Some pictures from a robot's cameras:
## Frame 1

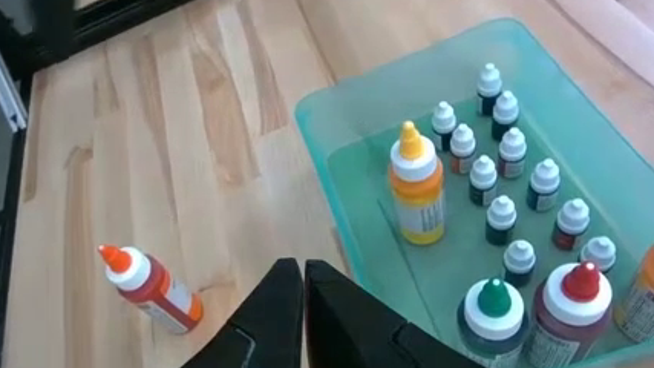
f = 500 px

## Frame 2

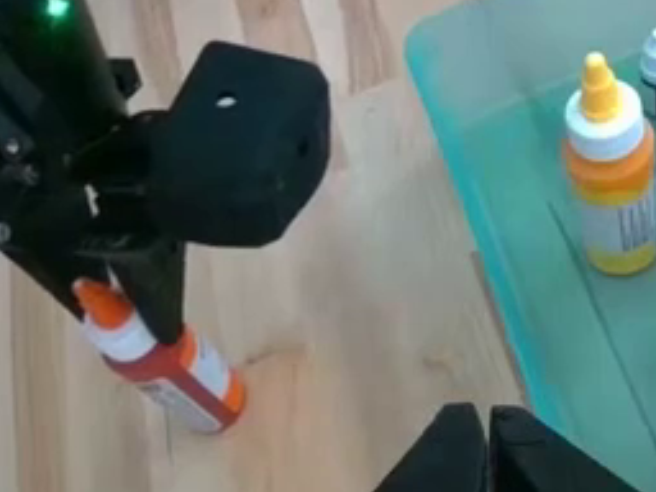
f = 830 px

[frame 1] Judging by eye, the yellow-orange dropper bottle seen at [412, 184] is 32.6 centimeters from the camera.
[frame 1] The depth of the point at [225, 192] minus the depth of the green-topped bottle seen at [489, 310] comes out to 20.9 centimeters.
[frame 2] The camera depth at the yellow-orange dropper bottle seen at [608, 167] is 30.3 centimeters.
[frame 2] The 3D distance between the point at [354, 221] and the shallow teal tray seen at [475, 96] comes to 9.0 centimeters.
